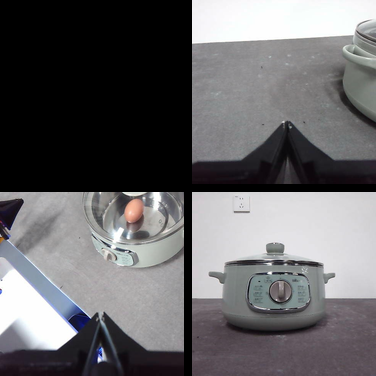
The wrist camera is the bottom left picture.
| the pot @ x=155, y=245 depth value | 0.324 m |
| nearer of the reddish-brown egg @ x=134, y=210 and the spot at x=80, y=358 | the spot at x=80, y=358 |
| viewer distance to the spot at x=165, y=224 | 0.422 m |
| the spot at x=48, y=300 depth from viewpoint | 0.489 m |
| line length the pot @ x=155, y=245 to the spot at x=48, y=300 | 0.317 m |
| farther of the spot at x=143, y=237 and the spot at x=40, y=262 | the spot at x=40, y=262 |
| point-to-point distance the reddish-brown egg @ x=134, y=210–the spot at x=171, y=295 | 0.218 m |
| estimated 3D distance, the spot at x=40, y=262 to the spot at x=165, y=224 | 0.367 m |
